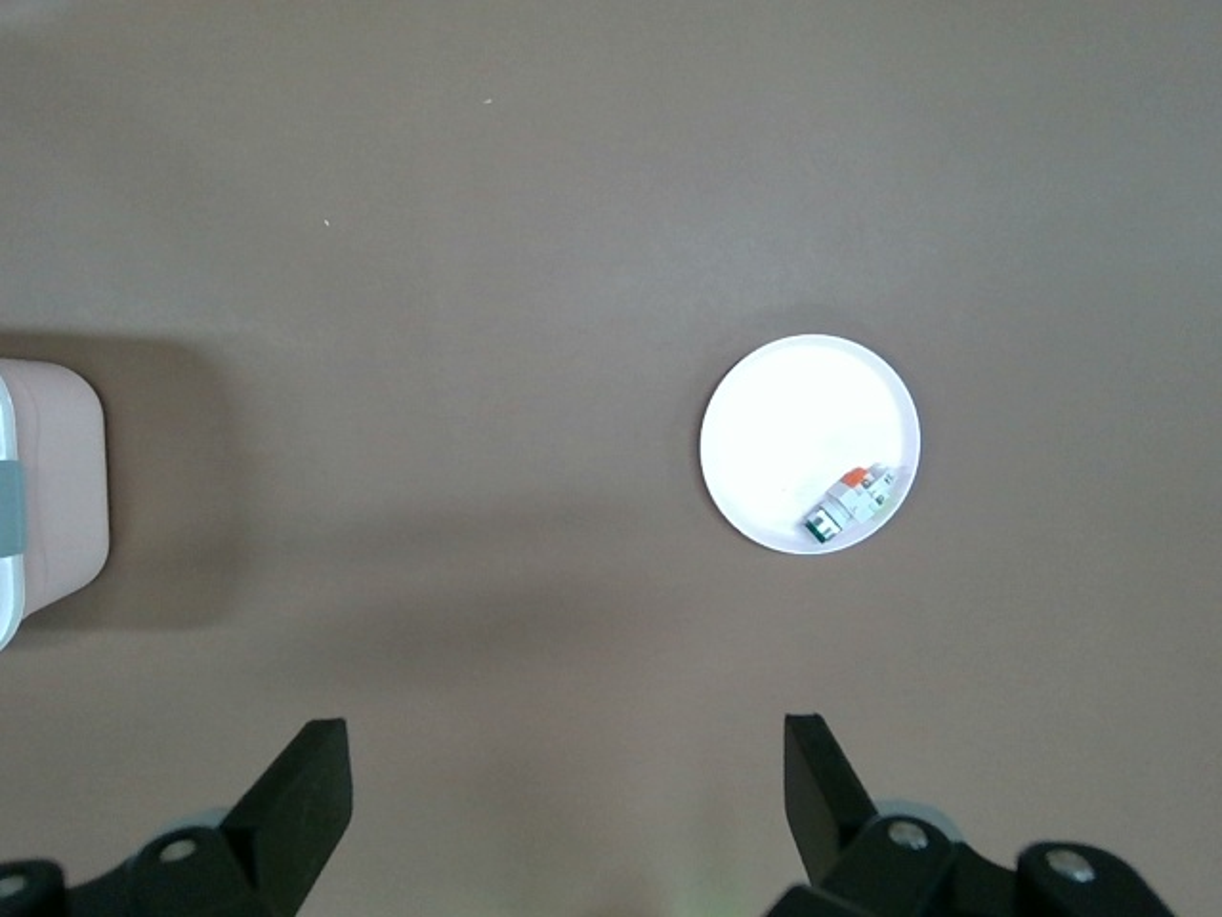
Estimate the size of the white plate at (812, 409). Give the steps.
Actual size ~ 18.4 cm
Opposite edges: (810, 335), (810, 553)
Size in the image = 553 - 335 = 218 px
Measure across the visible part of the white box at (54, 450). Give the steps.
Actual size ~ 18.7 cm
Opposite edges: (54, 365), (54, 600)
Size in the image = 600 - 365 = 235 px
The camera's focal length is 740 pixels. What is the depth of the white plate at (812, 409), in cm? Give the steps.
Distance = focal length * actual size / size in the image = 740 * 18.4 / 218 = 62.5 cm
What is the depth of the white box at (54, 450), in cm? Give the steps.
Distance = focal length * actual size / size in the image = 740 * 18.7 / 235 = 58.9 cm
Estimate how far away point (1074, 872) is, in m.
0.093
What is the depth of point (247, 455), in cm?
63.8
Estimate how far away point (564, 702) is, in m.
0.662
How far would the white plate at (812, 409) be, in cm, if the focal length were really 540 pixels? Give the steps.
Distance = focal length * actual size / size in the image = 540 * 18.4 / 218 = 45.6 cm
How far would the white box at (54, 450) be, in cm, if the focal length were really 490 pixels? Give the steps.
Distance = focal length * actual size / size in the image = 490 * 18.7 / 235 = 39.0 cm
